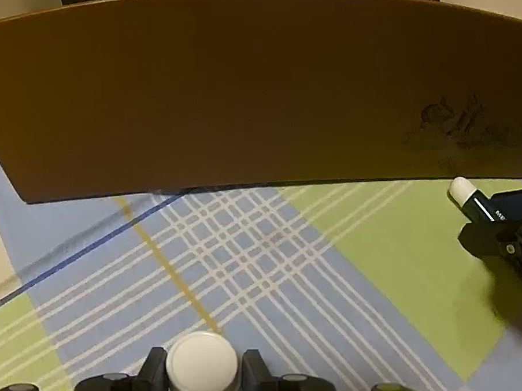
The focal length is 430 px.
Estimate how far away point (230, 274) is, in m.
0.211
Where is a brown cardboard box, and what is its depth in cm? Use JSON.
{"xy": [250, 83], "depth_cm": 17.1}
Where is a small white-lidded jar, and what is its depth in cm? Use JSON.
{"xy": [202, 365], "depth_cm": 13.6}
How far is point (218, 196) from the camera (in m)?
0.236
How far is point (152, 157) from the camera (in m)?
0.210
